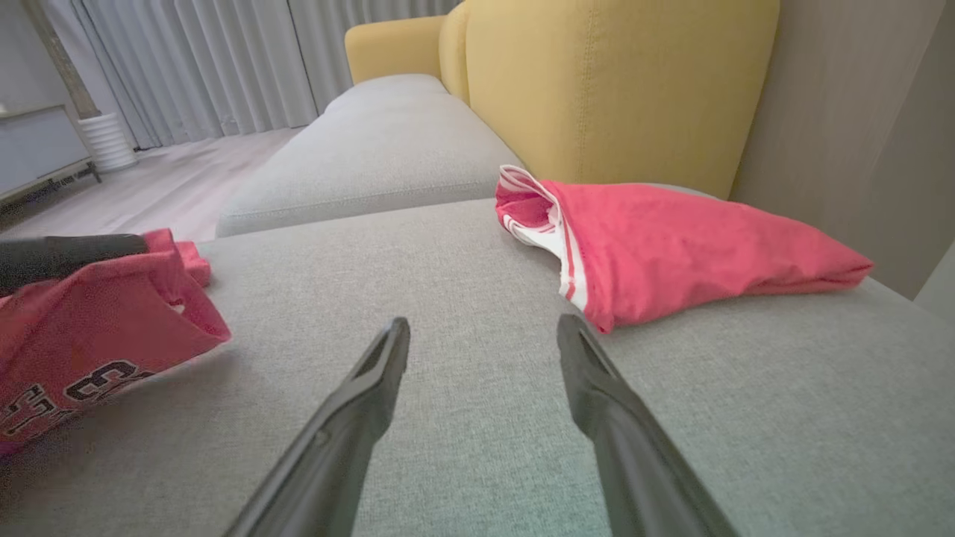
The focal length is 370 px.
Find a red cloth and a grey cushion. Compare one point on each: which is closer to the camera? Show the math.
Red cloth: at (665, 250), depth ≈ 24.2 cm
Grey cushion: at (399, 150), depth ≈ 69.0 cm
Compare the depths: 24.2 < 69.0
Answer: red cloth
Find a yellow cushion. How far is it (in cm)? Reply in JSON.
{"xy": [615, 83], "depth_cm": 49.4}
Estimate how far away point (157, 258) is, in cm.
15.8
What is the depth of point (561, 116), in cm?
56.0
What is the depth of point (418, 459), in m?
0.165
